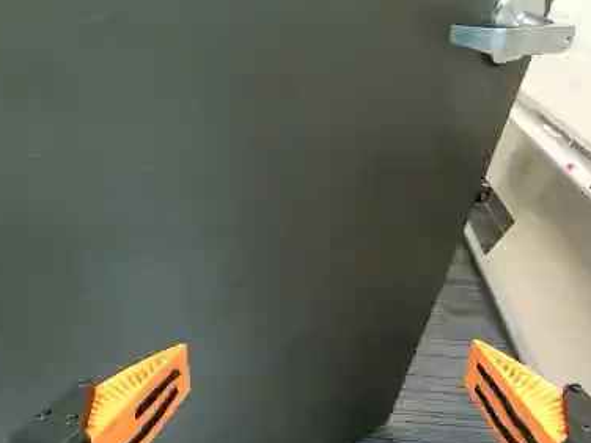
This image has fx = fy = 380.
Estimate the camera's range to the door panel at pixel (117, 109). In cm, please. 29.8 cm.
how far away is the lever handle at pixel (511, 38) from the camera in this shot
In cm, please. 39.7 cm.
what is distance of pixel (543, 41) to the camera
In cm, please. 42.2 cm.
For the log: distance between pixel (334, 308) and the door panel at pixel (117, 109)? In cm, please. 41.7 cm.
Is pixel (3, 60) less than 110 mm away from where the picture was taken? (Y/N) N.
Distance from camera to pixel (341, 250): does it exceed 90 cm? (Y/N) N.
